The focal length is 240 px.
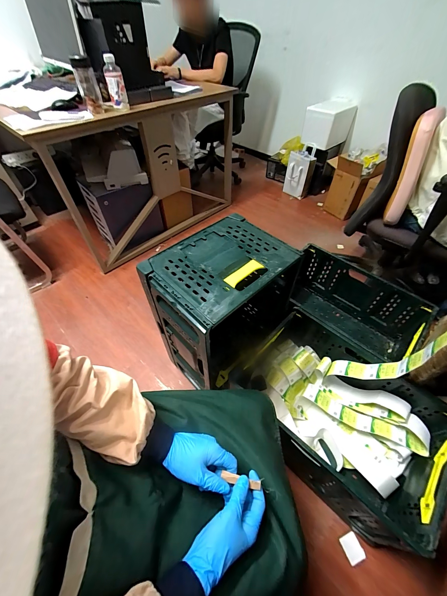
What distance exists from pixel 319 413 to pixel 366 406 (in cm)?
16.9

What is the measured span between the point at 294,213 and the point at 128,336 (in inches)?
57.61

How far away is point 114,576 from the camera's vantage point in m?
0.289

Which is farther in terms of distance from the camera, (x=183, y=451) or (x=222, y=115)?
(x=222, y=115)

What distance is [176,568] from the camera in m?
0.327

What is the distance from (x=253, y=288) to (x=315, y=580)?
84.6 centimetres

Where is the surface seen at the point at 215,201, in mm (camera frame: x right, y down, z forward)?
(-64, -733, 1819)

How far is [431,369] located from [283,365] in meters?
0.442

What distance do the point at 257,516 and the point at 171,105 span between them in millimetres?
1597

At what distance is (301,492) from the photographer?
79.4cm

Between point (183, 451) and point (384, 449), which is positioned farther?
point (384, 449)

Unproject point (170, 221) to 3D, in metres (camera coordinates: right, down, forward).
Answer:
(-0.365, -0.524, 1.642)

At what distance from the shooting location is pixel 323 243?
161.7 centimetres

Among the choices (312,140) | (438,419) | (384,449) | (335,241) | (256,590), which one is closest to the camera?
(256,590)

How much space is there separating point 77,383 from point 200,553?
0.294 metres

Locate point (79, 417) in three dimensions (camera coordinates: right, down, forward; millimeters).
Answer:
(-215, 178, 359)

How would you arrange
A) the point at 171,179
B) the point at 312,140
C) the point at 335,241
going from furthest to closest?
the point at 312,140, the point at 335,241, the point at 171,179

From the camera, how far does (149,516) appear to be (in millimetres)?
348

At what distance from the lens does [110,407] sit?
383mm

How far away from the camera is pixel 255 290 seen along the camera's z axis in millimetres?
611

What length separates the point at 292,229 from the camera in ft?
5.615

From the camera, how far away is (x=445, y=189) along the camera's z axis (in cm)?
76.2

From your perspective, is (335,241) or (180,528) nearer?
(180,528)
